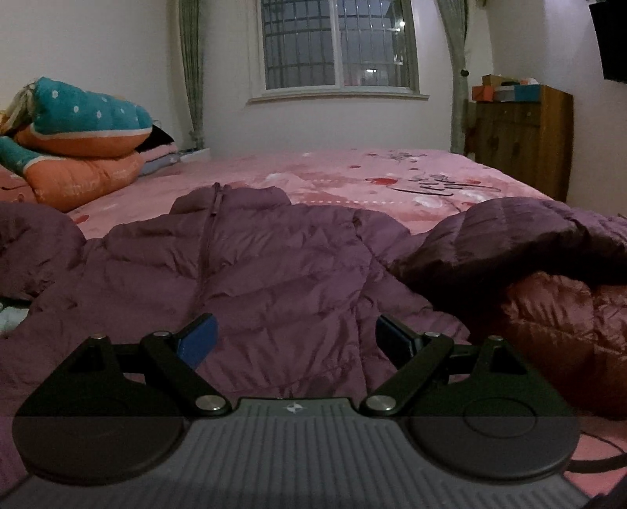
Prompt: Determine whether pixel <345, 253> is located at a distance greater than 21 inches from the camera. Yes or no?
Response: No.

Prompt: How far away does pixel <176, 69> sit from the point where this was shot in inches? Reply in plain English.
Response: Roughly 75 inches.

Prompt: Depth-wise, which is further back, pixel <538, 150> or pixel <326, 22>? Reply in plain English.
Response: Pixel <326, 22> is further away.

Prompt: How far back from the lens is pixel <193, 62> in inches? Reply in plain English.
Response: Approximately 73 inches.

Prompt: Tell me if pixel <392, 482> is beyond 0.7 inches from the camera. Yes or no?
Response: Yes.

Prompt: What's the depth of pixel <554, 168> in this frame in inches? Reply in plain English.
Response: Roughly 40 inches.

Prompt: Between pixel <554, 168> and pixel <326, 22>, what's the distance in inches? Reply in plain English.
Response: I'd say 78 inches.

